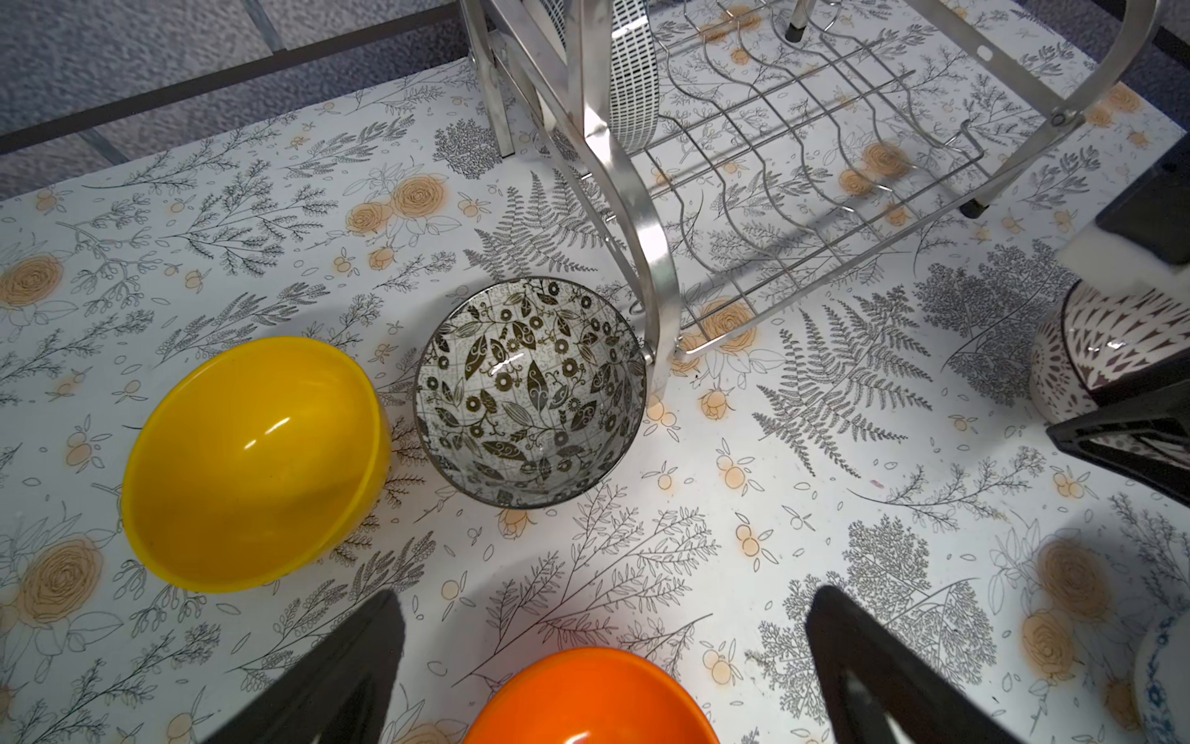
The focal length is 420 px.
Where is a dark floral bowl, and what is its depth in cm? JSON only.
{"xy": [530, 376], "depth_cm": 26.4}
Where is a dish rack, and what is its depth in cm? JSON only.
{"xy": [721, 208], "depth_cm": 33.6}
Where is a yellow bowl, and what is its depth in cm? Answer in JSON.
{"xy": [258, 463], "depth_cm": 23.1}
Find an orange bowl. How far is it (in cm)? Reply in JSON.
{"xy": [592, 695], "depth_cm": 19.1}
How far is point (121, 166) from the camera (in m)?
0.326
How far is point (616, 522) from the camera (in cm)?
24.5
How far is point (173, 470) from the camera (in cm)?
20.2
